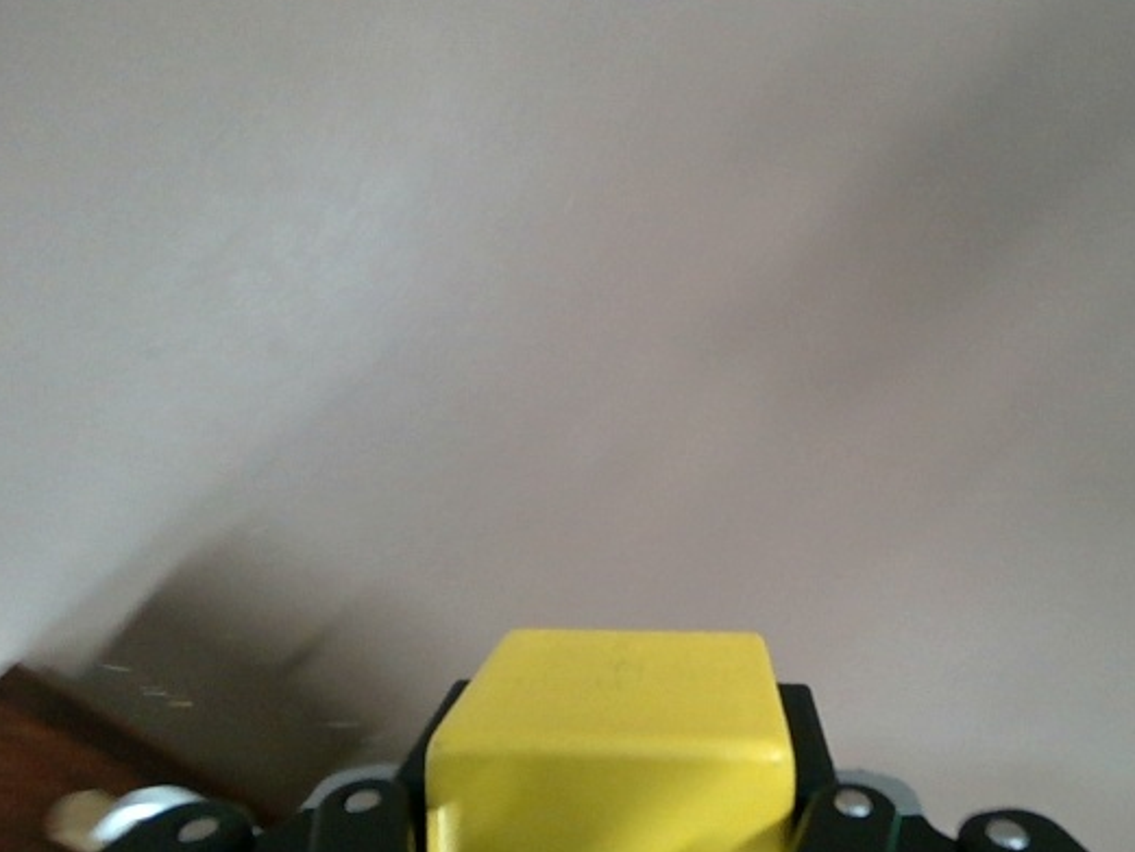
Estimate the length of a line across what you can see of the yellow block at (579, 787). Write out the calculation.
Actual size ≈ 5.2 cm
Edges: (428, 787), (791, 787)
Apparent size = 791 - 428 = 363 px
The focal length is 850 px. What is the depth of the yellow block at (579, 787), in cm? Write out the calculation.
Depth = focal length * actual size / apparent size = 850 * 5.2 / 363 = 12.2 cm
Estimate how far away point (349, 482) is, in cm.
51.3
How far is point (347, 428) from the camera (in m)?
0.50
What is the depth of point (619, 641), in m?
0.16
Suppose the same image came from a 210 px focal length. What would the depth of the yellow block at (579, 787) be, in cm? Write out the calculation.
Depth = focal length * actual size / apparent size = 210 * 5.2 / 363 = 3.0 cm
